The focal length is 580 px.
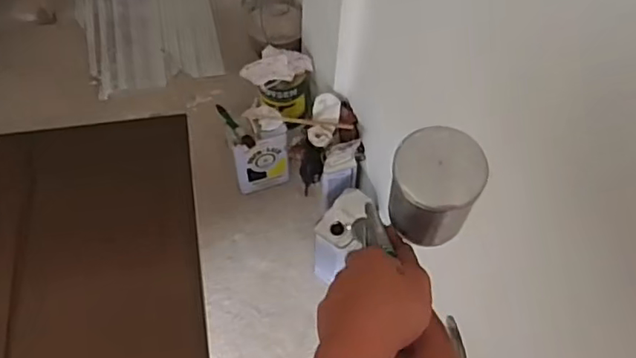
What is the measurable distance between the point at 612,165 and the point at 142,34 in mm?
2091

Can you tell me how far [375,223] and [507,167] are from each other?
0.434m

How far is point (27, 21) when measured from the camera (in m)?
2.298

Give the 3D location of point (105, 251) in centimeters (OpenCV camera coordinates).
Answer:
(-36.7, 12.5, 100.4)

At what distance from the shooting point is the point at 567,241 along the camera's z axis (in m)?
0.798

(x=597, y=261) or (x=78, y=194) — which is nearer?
(x=597, y=261)

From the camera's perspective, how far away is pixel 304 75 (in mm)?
2030

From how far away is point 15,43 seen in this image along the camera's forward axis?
90.11 inches

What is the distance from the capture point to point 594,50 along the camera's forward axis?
0.721 meters

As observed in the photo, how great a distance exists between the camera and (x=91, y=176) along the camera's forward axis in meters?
1.042

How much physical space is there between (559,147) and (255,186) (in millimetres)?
1193

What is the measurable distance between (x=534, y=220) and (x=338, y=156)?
0.818m

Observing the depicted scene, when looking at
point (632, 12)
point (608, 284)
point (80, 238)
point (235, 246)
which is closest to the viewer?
point (632, 12)

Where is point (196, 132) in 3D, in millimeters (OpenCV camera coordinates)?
(-457, -175, 2180)

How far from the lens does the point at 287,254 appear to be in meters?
1.741

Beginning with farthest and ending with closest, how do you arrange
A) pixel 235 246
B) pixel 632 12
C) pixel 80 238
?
1. pixel 235 246
2. pixel 80 238
3. pixel 632 12

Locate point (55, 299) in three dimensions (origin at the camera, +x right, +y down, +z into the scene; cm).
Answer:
(-43.7, 20.1, 96.3)

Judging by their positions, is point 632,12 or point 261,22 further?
point 261,22

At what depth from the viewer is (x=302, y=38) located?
6.959 ft

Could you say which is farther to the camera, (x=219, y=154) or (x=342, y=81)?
(x=219, y=154)

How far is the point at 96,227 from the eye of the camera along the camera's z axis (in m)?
1.007

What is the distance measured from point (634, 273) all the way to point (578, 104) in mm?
223

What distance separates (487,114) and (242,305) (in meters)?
0.988
